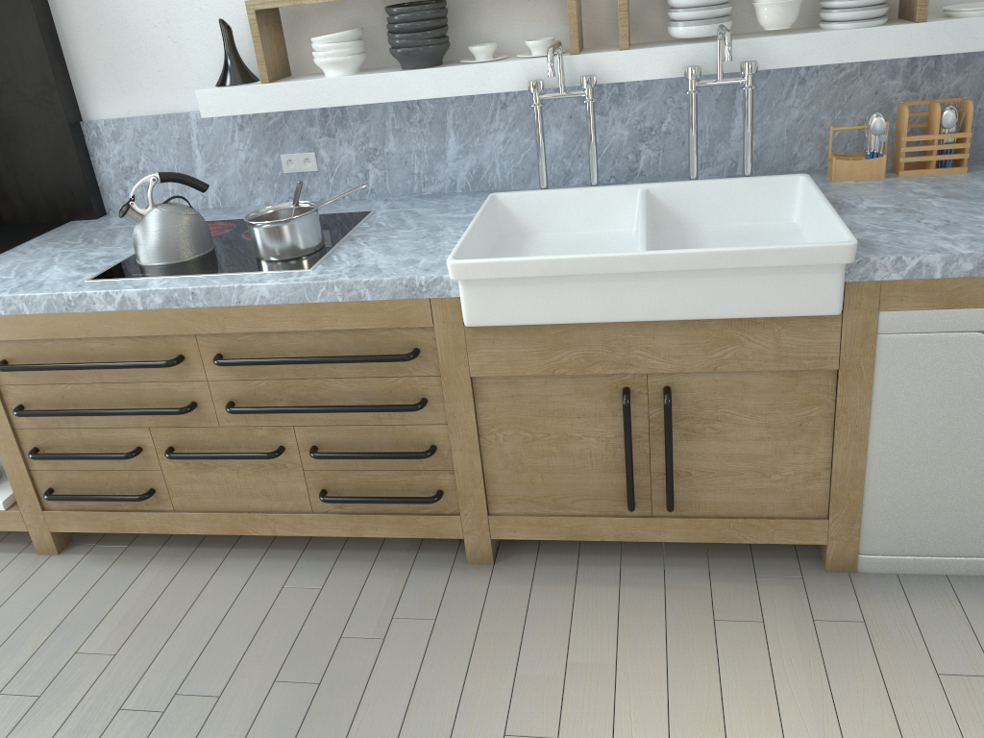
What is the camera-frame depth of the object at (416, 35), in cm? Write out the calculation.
Edge pixels: (389, 39), (447, 29)
Physical size across the line of sight ≈ 19.9 cm
Size in the image = sqrt((447 - 389)^2 + (39 - 29)^2) = 59 px
Focal length ≈ 850 px
Distance from the camera = focal length * physical size / size in the image = 850 * 19.9 / 59 = 286.7 cm
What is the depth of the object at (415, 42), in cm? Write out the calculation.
Edge pixels: (388, 42), (448, 42)
Physical size across the line of sight ≈ 20.3 cm
Size in the image = 448 - 388 = 60 px
Distance from the camera = focal length * physical size / size in the image = 850 * 20.3 / 60 = 287.6 cm
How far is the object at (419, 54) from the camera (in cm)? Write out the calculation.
Edge pixels: (389, 51), (449, 45)
Physical size across the line of sight ≈ 20.3 cm
Size in the image = sqrt((449 - 389)^2 + (51 - 45)^2) = 60 px
Distance from the camera = focal length * physical size / size in the image = 850 * 20.3 / 60 = 287.6 cm
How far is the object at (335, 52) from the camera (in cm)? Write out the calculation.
Edge pixels: (312, 56), (364, 49)
Physical size across the line of sight ≈ 17.8 cm
Size in the image = sqrt((364 - 312)^2 + (56 - 49)^2) = 52 px
Distance from the camera = focal length * physical size / size in the image = 850 * 17.8 / 52 = 291.0 cm
